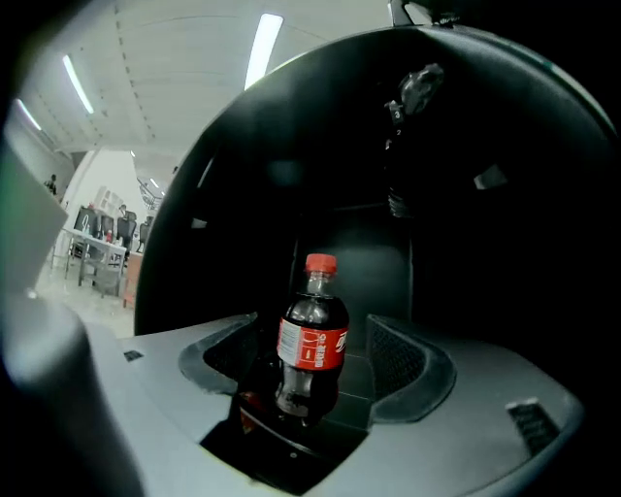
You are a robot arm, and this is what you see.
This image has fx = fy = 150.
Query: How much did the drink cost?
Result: Can't tell from the photo.
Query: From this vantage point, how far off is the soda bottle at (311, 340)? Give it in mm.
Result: approx. 72 mm
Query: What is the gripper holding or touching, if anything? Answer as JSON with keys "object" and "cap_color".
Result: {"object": "soda bottle", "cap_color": "red"}
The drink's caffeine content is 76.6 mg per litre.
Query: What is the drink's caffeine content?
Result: 76.6 mg per litre
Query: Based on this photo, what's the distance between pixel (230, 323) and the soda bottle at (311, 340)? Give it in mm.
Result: approx. 44 mm
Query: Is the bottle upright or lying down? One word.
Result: Upright
